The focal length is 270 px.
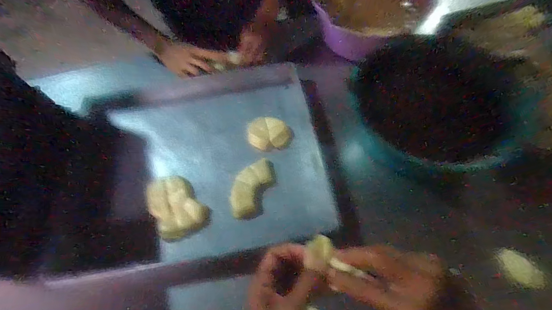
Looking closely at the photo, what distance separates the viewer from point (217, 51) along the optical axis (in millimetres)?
692

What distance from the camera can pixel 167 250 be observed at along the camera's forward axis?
19.78 inches

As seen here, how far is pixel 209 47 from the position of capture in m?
0.690

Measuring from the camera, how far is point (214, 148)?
616 mm

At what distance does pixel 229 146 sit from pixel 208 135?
59mm

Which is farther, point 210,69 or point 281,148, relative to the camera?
point 210,69

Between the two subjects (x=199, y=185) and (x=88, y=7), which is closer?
(x=199, y=185)

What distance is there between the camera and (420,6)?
2.271ft

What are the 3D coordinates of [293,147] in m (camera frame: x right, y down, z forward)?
(0.039, -0.016, 0.613)

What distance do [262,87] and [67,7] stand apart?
0.469 metres

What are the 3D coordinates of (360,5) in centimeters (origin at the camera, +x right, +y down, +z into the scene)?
(23.5, -41.4, 75.8)

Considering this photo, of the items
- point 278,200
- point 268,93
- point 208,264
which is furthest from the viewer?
point 268,93

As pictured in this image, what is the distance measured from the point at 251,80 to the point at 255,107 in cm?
8.0

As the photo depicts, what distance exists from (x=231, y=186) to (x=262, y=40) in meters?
0.382

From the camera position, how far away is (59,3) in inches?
23.96

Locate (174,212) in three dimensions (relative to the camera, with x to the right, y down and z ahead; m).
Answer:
(-0.200, 0.114, 0.543)

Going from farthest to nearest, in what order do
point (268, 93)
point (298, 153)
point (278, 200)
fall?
1. point (268, 93)
2. point (298, 153)
3. point (278, 200)

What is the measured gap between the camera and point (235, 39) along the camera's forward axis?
0.695 meters

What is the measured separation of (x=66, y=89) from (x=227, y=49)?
14.61 inches

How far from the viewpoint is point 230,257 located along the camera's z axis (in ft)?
1.677

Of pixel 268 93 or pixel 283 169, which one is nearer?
pixel 283 169

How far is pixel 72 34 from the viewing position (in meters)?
0.629

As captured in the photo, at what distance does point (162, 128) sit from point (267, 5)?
399 mm
